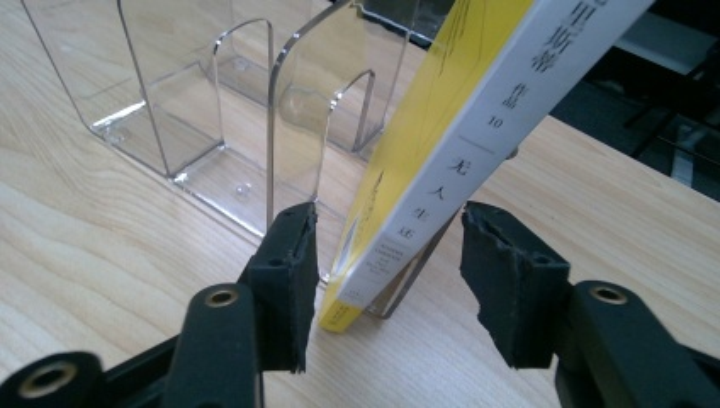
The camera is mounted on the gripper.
Let me know how far beyond pixel column 80, row 325 pixel column 364, row 126 sits along the viewing direction. Approx. 3.9 in
If I'm looking through this camera, how far away is the rack near column 194, row 111? If it isn't there, say 'N/A'. Approx. 8.9 in
